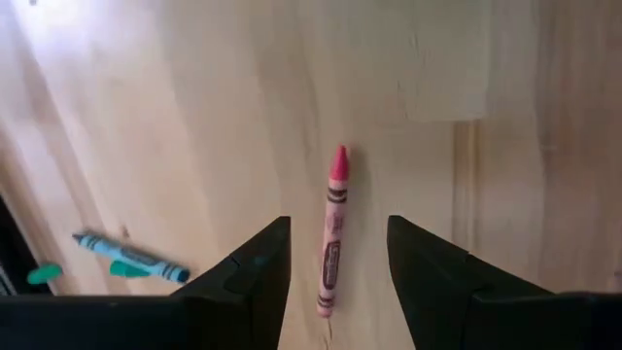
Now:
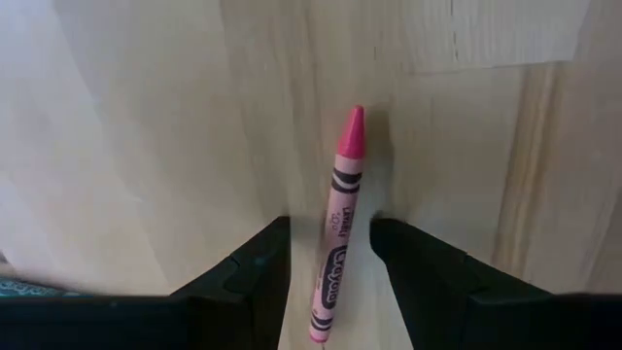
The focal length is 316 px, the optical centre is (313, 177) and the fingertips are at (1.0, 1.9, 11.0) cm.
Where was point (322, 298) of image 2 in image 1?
[323, 281]
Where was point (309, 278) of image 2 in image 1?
[316, 261]
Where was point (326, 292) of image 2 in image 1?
[325, 276]
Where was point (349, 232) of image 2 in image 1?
[340, 231]
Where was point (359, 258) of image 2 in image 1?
[352, 248]
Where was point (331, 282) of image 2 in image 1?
[329, 268]
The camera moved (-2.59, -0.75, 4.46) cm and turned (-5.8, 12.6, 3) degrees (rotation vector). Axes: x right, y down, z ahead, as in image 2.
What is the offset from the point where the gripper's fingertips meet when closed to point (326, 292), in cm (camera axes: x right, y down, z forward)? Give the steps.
Match in image 1: (325, 276)
Lens distortion: small
Without the rotation = (325, 276) rotated by (5.8, -12.6, -3) degrees = (260, 244)
Shift in x = 260 - 326 = -66 px
Pixels from centre = 260 - 313 = -53 px
Depth = (focal length · move right - pixels from centre · move ahead) / shift = (316 · (-2.59) - (-53) · 4.46) / (-66) = (-818.44 - (-236.38)) / (-66) = -582.06 / (-66) = 8.8 cm
Right of the camera = (x - centre x) · depth / focal length = (326 - 313) · 8.8 / 316 = 0.4 cm
Down from the camera = (y - centre y) · depth / focal length = (292 - 177) · 8.8 / 316 = 3.2 cm
Offset = (right, down, depth) - fingertips = (0.4, 3.2, 8.8) - (1.0, 1.9, 11.0) = (-0.6, 1.3, -2.2) cm
Between the fingers? yes
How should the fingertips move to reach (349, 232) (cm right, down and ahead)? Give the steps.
Match in image 1: (340, 231)
Lens distortion: small
Without the rotation = (340, 231) rotated by (5.8, -12.6, -3) degrees = (272, 199)
Shift in x = 272 - 349 = -77 px
Pixels from centre = 272 - 313 = -41 px
Depth = (focal length · move right - pixels from centre · move ahead) / shift = (316 · (-2.59) - (-41) · 4.46) / (-77) = (-818.44 - (-182.86)) / (-77) = -635.58 / (-77) = 8.3 cm
Right of the camera = (x - centre x) · depth / focal length = (349 - 313) · 8.3 / 316 = 0.9 cm
Down from the camera = (y - centre y) · depth / focal length = (232 - 177) · 8.3 / 316 = 1.4 cm
Offset = (right, down, depth) - fingertips = (0.9, 1.4, 8.3) - (1.0, 1.9, 11.0) = (-0.1, -0.5, -2.7) cm
Between the fingers? maybe
